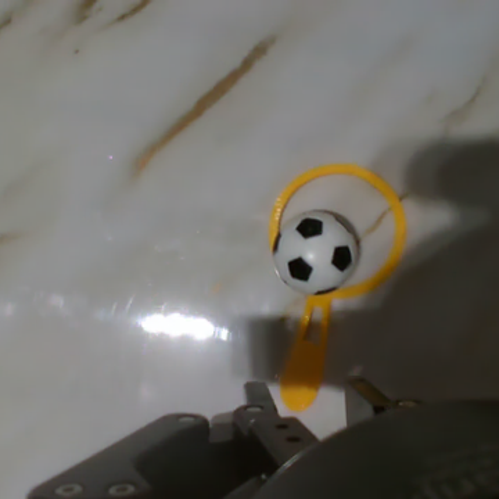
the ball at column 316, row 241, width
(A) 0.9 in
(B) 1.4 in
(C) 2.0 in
(B)
